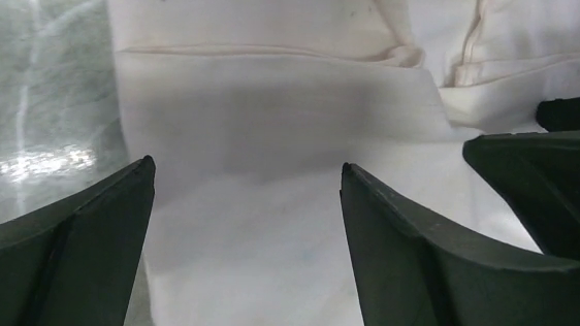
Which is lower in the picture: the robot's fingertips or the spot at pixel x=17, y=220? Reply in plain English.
In the picture, the spot at pixel x=17, y=220 appears lower than the robot's fingertips.

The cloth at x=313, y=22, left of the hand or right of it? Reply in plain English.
Pretty sure it's right.

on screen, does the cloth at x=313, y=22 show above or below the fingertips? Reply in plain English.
The cloth at x=313, y=22 appears above the fingertips in the photo.

